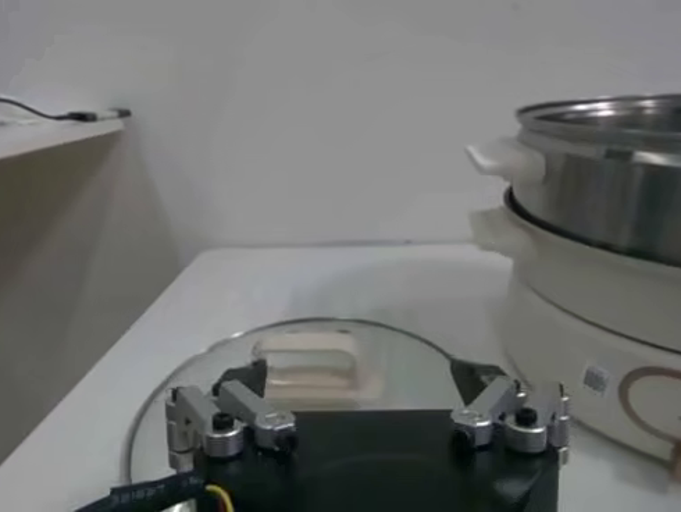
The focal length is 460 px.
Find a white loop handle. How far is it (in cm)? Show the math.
Location: (509, 160)
Opposite edges: (471, 160), (544, 160)
Span in the image = 544 − 471 = 73 px
Actual span ≈ 4.9 cm
Distance from the camera = focal length × actual span / span in the image = 460 × 4.9 / 73 = 30.9 cm
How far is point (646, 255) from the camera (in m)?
0.26
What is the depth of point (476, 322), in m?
0.49
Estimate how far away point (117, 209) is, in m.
0.73
